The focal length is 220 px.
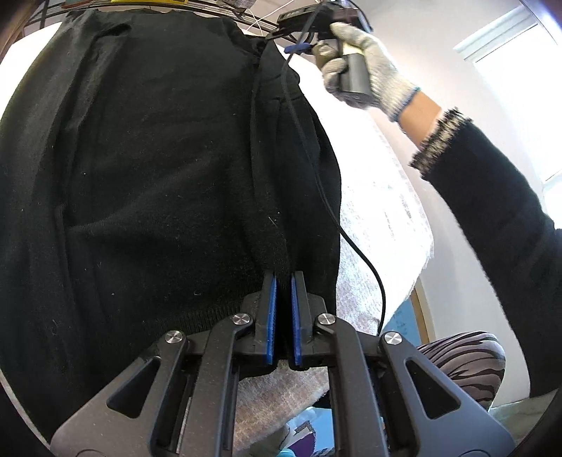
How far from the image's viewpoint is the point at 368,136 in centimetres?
49.7

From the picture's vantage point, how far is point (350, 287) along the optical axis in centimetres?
23.0

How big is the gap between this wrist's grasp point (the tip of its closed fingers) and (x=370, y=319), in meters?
0.162

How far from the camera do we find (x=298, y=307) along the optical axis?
86mm

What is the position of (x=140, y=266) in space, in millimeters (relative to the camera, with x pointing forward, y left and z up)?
(112, 87, -26)

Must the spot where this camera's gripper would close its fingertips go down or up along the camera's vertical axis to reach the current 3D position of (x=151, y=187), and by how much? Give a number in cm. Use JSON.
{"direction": "up", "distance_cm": 6.1}

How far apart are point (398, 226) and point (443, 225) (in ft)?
2.800

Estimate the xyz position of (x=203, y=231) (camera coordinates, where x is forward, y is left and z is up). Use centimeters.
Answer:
(13.3, 5.0, -0.4)

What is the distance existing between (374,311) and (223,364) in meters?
0.234

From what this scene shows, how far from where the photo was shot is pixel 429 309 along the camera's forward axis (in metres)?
1.067

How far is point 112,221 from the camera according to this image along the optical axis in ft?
0.365

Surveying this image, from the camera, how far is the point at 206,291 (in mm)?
121

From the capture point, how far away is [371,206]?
0.336 m

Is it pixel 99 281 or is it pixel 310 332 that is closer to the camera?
pixel 310 332

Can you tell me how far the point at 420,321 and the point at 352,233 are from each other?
1.303m

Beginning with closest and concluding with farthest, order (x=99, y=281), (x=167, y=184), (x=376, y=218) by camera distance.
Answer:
1. (x=99, y=281)
2. (x=167, y=184)
3. (x=376, y=218)

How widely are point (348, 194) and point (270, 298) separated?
25.1 centimetres

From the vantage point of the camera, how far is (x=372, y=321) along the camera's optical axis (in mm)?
226

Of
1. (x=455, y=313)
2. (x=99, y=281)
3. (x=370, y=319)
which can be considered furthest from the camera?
(x=455, y=313)

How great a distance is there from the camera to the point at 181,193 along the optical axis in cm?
13.8

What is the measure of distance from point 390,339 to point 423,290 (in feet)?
4.493

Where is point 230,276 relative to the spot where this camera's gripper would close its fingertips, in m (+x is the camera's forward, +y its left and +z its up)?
(-0.002, 0.031, 0.003)

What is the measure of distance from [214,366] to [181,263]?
0.274 feet

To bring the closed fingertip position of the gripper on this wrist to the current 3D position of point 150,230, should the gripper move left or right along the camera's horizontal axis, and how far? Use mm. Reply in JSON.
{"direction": "left", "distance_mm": 83}

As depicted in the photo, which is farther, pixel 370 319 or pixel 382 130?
pixel 382 130

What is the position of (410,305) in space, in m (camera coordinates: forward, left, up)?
(1.107, -0.795, -0.495)

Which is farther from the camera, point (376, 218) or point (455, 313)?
point (455, 313)
